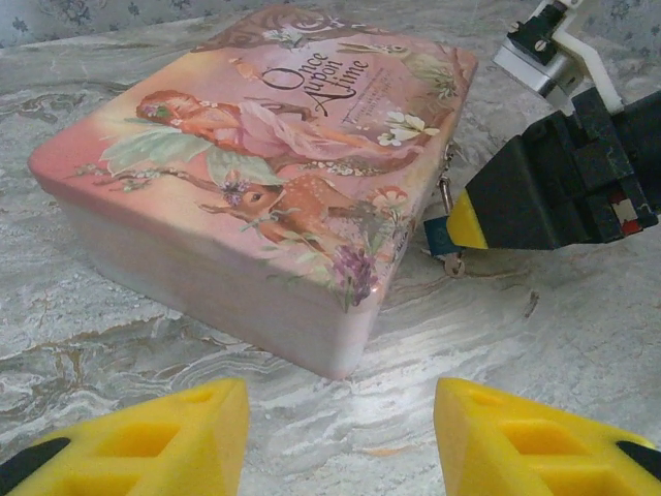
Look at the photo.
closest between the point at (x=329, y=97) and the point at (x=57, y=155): the point at (x=57, y=155)
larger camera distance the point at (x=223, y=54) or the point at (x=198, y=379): the point at (x=223, y=54)
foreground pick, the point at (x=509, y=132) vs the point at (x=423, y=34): the point at (x=509, y=132)
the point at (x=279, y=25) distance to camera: 302 millimetres
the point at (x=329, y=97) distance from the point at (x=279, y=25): 105 millimetres
